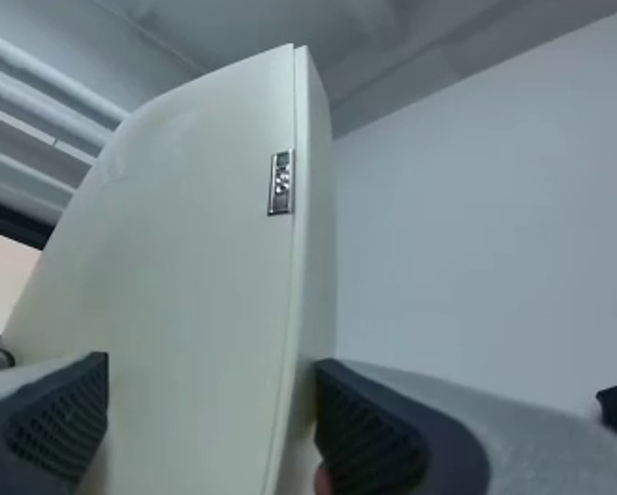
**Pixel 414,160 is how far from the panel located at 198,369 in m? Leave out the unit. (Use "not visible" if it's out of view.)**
1.366

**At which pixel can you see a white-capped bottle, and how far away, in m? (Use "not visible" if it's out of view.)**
not visible

